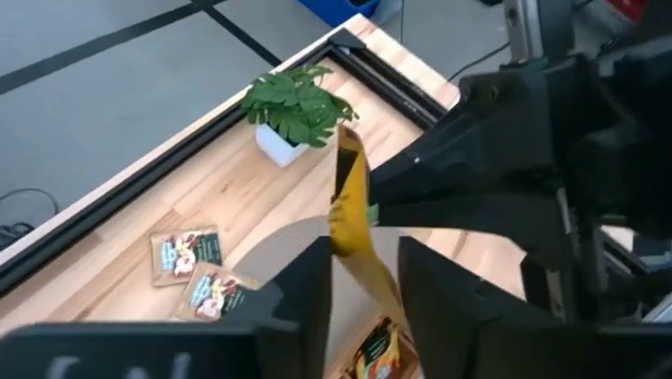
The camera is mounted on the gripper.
Along the camera's viewing axis, point column 284, row 275 is 7.7 cm out.
From point column 417, row 105 to point column 212, row 149 it is 39.3 cm.
The camera's distance to point column 417, row 105 comes out to 68.2 cm.
Between point column 7, row 80 and point column 97, row 292, the lens is nearest to point column 97, row 292.
The segment joining point column 540, row 13 and point column 316, row 273 has a length of 11.8 cm.
